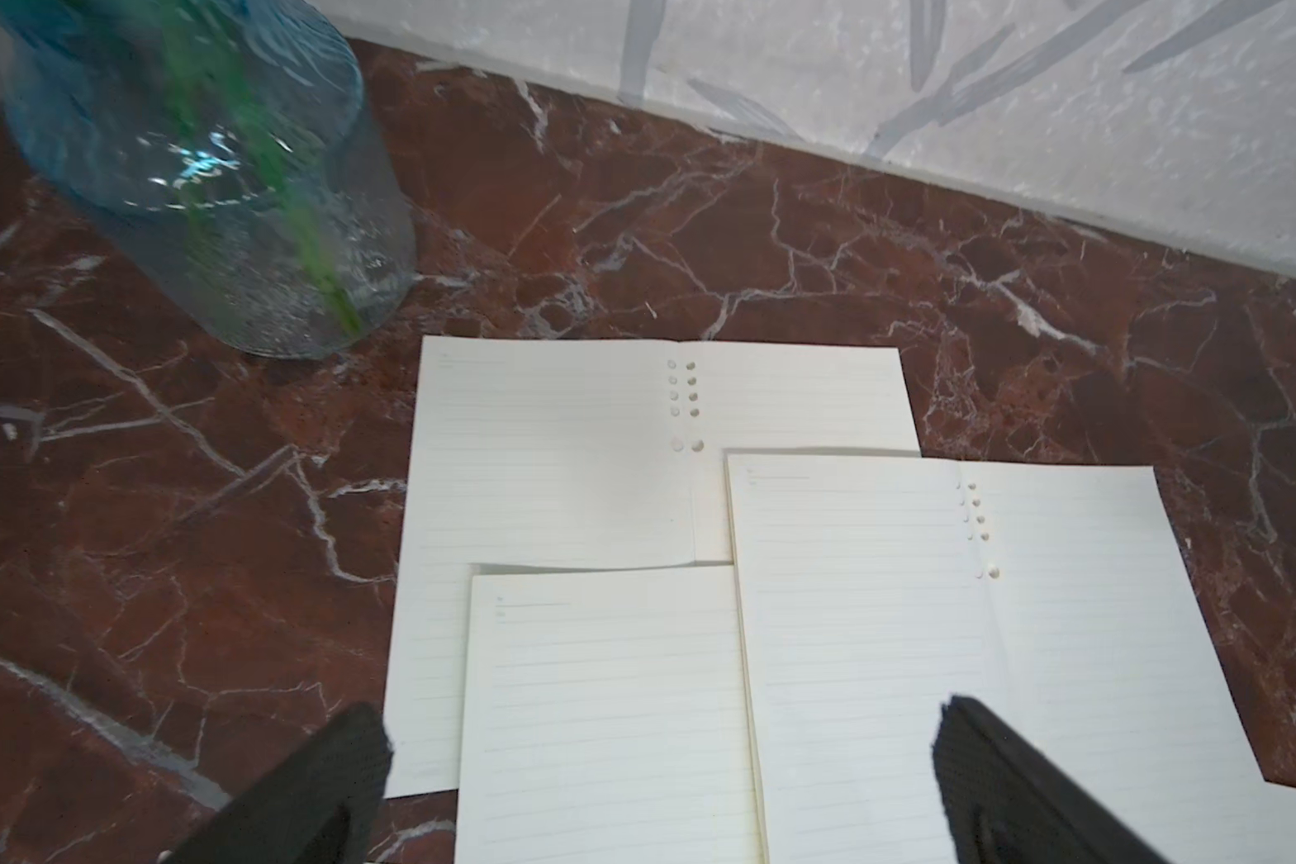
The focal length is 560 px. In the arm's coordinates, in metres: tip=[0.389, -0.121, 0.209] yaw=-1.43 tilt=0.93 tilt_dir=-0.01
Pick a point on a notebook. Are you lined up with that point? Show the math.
Notebook: at (606, 817)
Where the gripper would land if lowered vertically: (580, 710)
Gap right in the image: about 0.014 m
Gap up in the image: about -0.040 m
Image right, in the arm's axes = (cos(yaw), sin(yaw)) = (cos(-1.43), sin(-1.43)) = (0.140, -0.990)
Image up, in the arm's axes = (-sin(yaw), cos(yaw)) = (0.990, 0.140)
Move = gap right * image right + gap up * image up = 0.014 * (0.140, -0.990) + (-0.040) * (0.990, 0.140) = (-0.038, -0.019) m
Target = tip + move = (0.389, -0.121) + (-0.038, -0.019) = (0.351, -0.140) m
Distance to move = sqrt((-0.038)^2 + (-0.019)^2) = 0.042 m
Lined up (within 0.02 m)? 0.042 >= 0.02, so no
